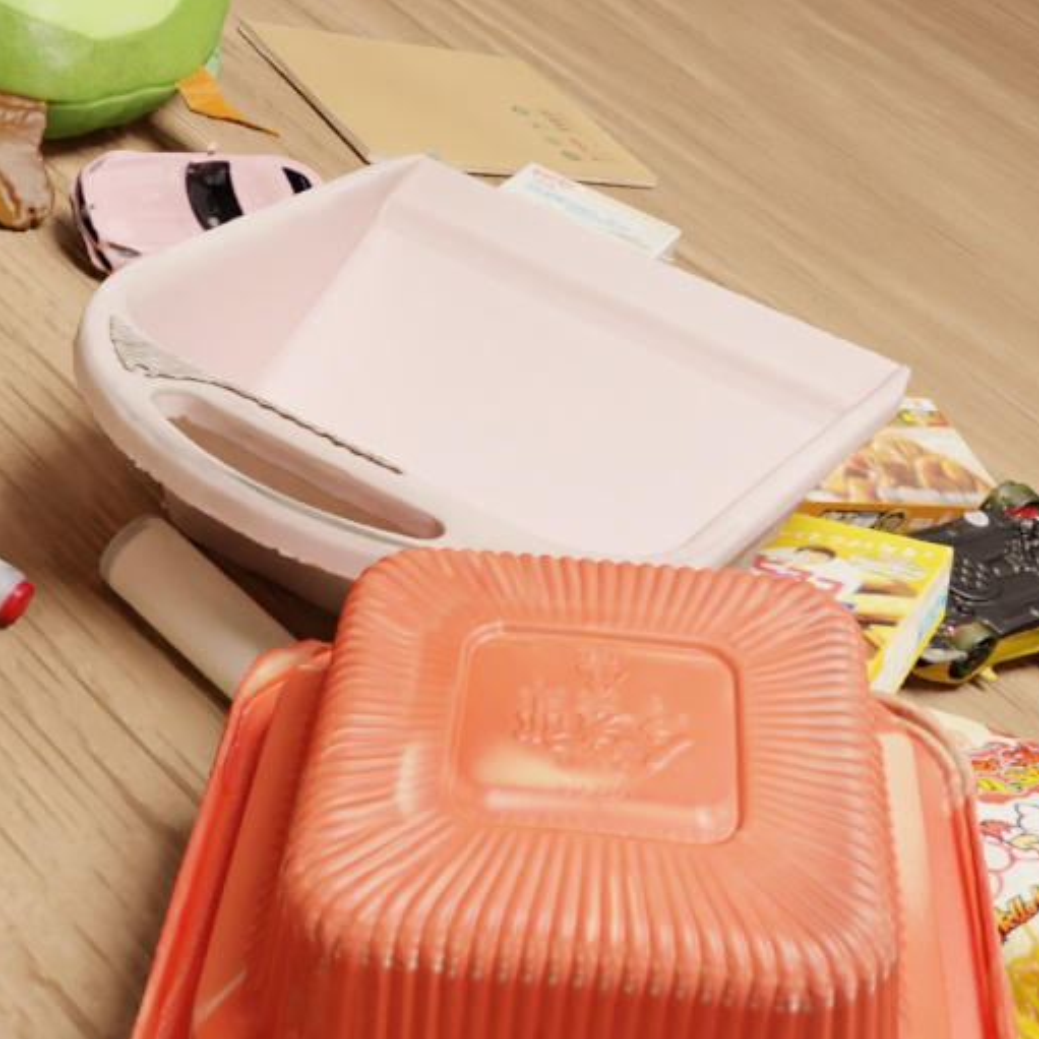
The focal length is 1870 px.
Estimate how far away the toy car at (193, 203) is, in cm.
76.7
